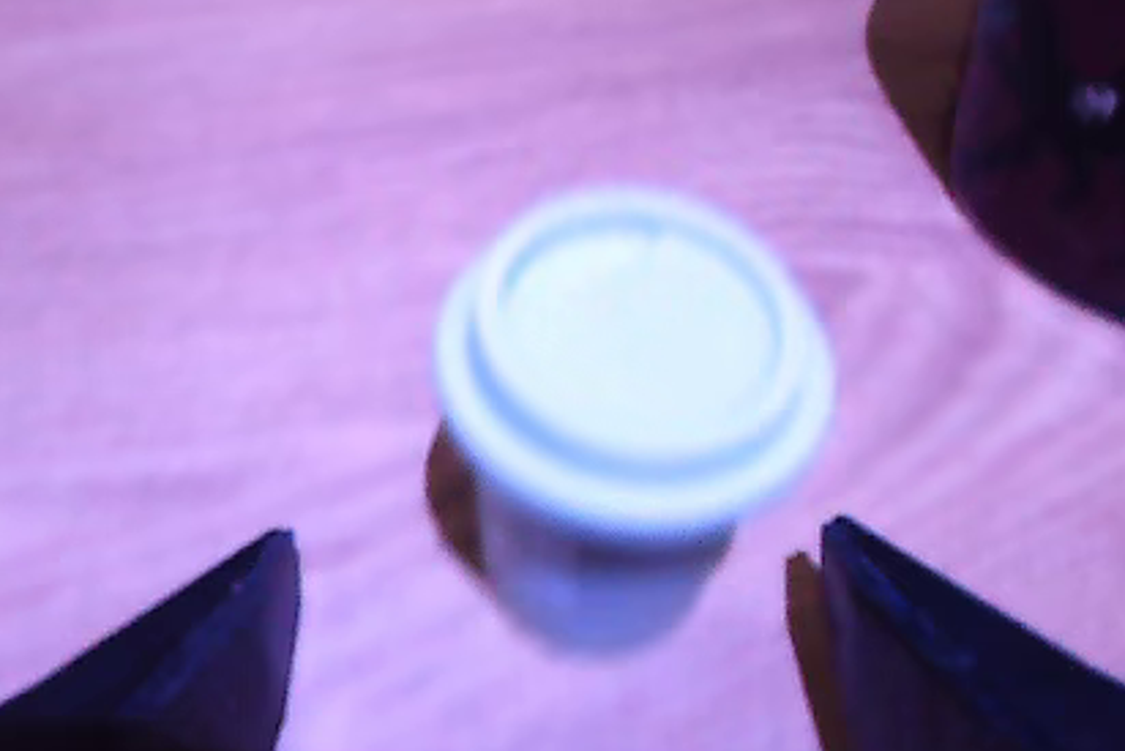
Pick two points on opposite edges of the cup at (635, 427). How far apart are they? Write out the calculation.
Physical size ≈ 3.4 cm
Opposite edges: (459, 279), (741, 516)
Size in the image = √((741 − 459)² + (516 − 279)²) = 368 px
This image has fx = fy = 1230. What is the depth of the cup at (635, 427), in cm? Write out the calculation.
Distance = focal length × physical size / size in the image = 1230 × 3.4 / 368 = 11.4 cm
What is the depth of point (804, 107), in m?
0.202
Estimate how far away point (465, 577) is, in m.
0.139
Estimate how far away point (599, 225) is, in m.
0.120
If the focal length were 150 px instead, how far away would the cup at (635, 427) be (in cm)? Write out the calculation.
Distance = focal length × physical size / size in the image = 150 × 3.4 / 368 = 1.4 cm
